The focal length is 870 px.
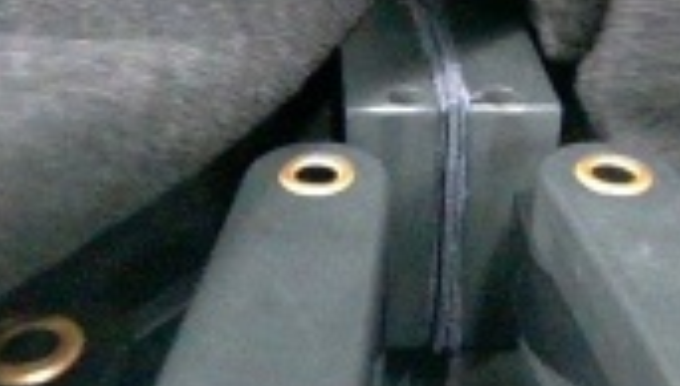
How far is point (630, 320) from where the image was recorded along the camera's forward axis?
0.065 m

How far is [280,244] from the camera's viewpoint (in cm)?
7.2

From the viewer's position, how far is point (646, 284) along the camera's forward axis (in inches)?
2.65

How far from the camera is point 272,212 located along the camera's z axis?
75 mm

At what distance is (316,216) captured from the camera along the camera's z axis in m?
0.075

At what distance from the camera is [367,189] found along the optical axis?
7.8 cm
